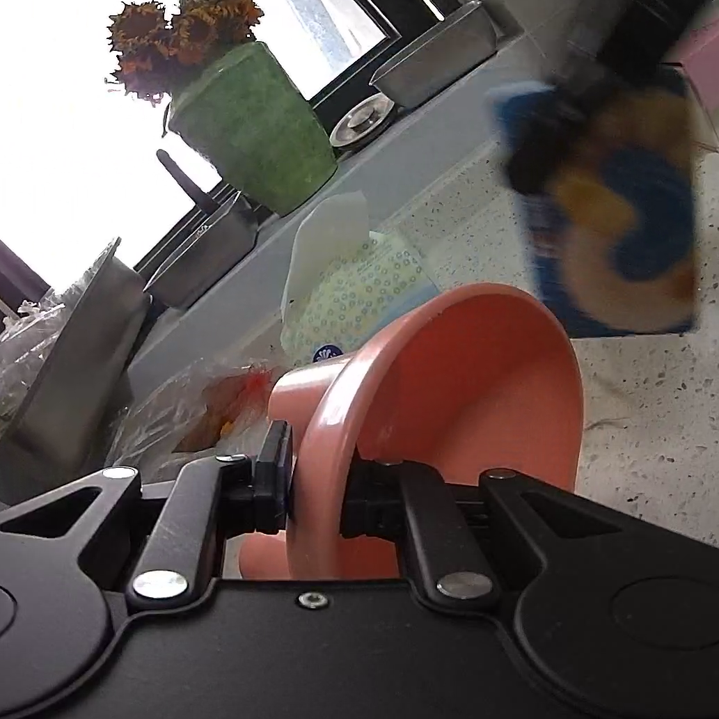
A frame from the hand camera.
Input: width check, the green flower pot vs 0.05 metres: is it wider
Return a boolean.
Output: true
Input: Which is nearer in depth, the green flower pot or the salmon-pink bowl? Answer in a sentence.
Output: Between the green flower pot and the salmon-pink bowl, the one closer to the camera is the salmon-pink bowl.
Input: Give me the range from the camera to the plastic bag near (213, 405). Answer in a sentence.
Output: The depth of the plastic bag near (213, 405) is 0.486 metres.
